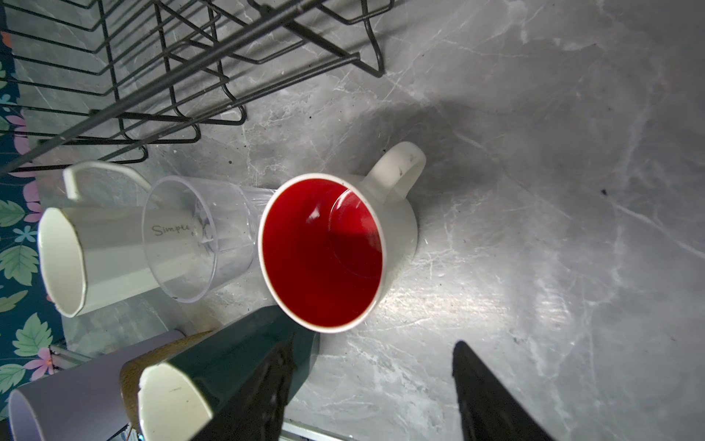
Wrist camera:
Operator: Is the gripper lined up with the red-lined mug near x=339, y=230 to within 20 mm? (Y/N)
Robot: N.
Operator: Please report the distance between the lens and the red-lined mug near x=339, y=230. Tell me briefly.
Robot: Roughly 213 mm.
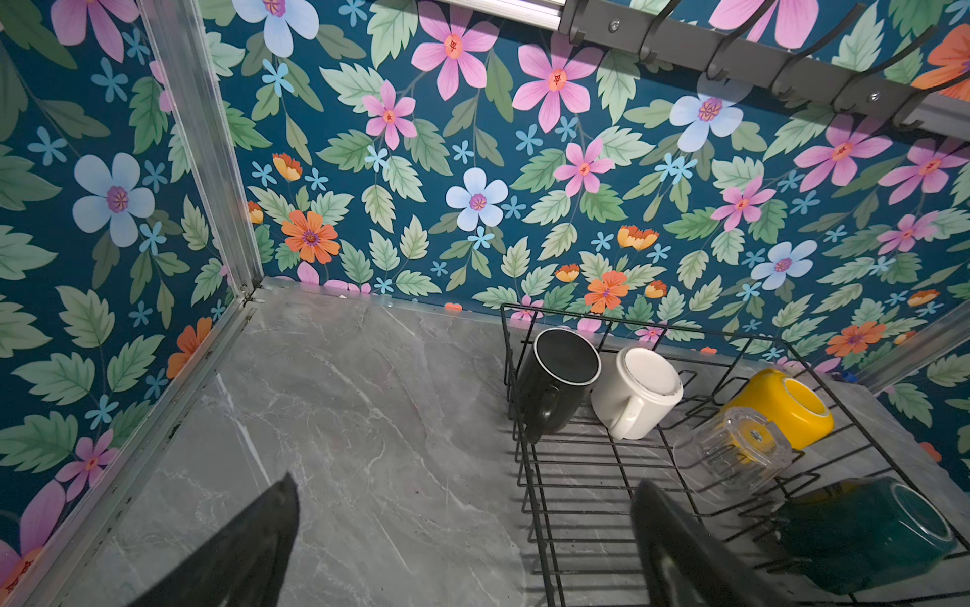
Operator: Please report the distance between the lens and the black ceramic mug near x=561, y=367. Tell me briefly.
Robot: Roughly 374 mm.
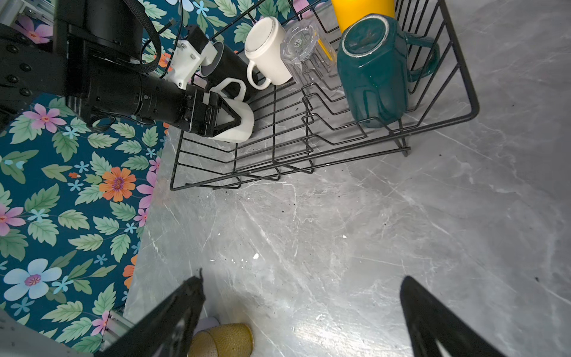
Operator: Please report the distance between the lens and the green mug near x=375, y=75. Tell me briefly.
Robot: Roughly 208 mm.
